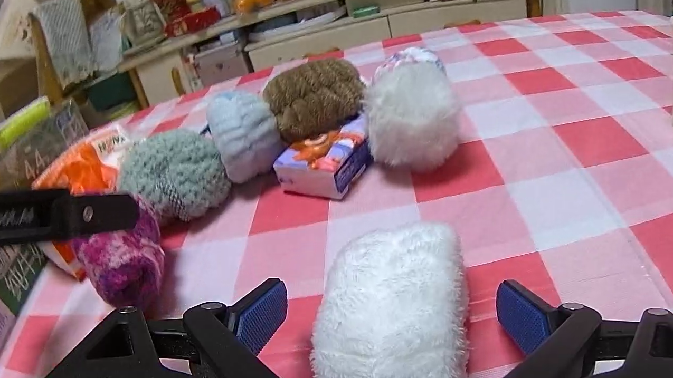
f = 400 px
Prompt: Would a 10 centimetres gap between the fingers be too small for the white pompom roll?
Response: No

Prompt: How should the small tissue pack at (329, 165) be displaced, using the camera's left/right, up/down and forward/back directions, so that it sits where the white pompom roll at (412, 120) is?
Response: Right 4.7 centimetres, up 2.3 centimetres, back 1.7 centimetres

